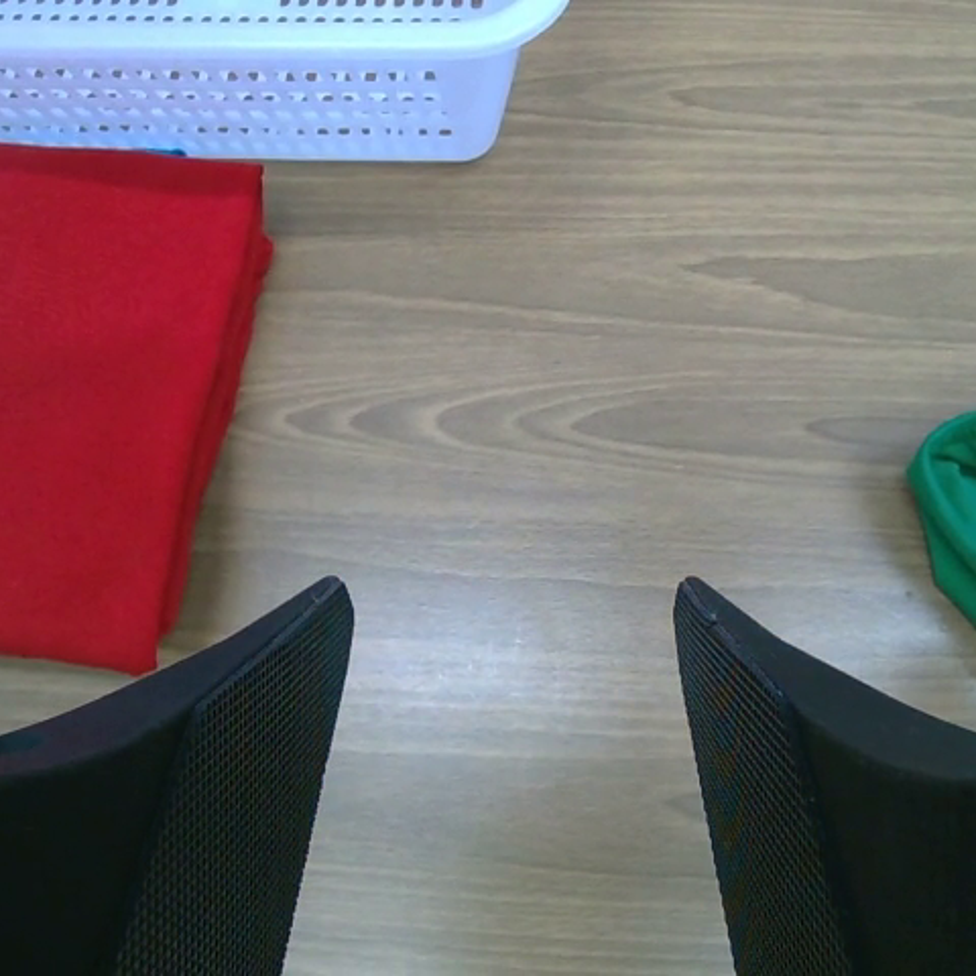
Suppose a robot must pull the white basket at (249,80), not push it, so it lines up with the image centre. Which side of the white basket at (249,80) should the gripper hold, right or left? Right
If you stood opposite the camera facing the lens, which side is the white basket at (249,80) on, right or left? Right
